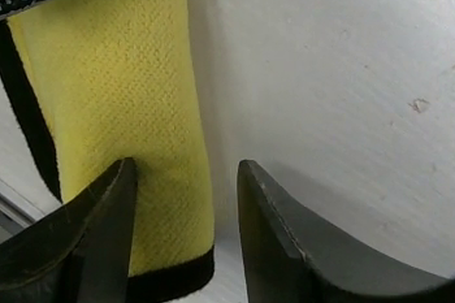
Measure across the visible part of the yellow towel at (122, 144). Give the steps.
Real size ≈ 4.4 cm
Opposite edges: (57, 164), (199, 121)
Apparent size = √((199 - 57)² + (164 - 121)²) = 148 px
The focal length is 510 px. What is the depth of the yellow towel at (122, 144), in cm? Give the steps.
Distance = focal length · real size / apparent size = 510 · 4.4 / 148 = 15.2 cm
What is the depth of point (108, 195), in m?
0.11
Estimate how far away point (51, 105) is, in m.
0.15
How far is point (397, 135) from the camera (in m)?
0.15
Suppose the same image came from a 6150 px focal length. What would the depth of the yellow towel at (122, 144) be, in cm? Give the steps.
Distance = focal length · real size / apparent size = 6150 · 4.4 / 148 = 182.8 cm
